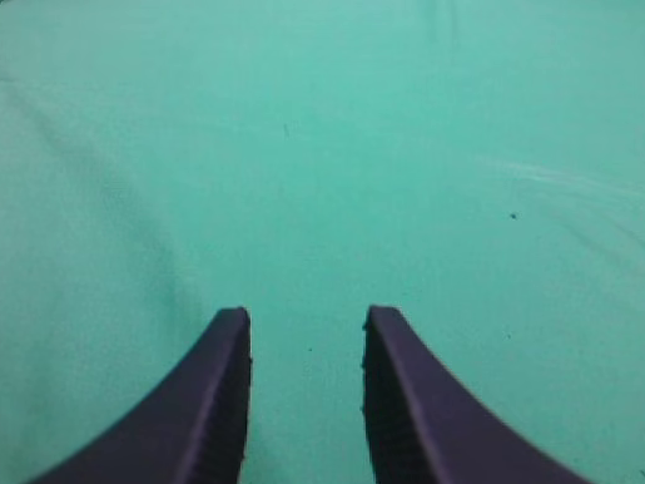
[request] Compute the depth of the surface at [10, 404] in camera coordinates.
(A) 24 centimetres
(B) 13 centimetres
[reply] A
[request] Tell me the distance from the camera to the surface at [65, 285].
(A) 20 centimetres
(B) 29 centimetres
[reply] B
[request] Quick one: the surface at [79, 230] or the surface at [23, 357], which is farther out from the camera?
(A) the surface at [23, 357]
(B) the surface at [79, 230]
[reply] B
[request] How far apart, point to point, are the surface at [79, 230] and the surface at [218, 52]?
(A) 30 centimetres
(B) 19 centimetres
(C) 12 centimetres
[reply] B
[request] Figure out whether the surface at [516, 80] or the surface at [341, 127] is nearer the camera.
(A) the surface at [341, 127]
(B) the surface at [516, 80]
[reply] A
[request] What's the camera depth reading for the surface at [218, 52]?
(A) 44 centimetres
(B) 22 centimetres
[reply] A
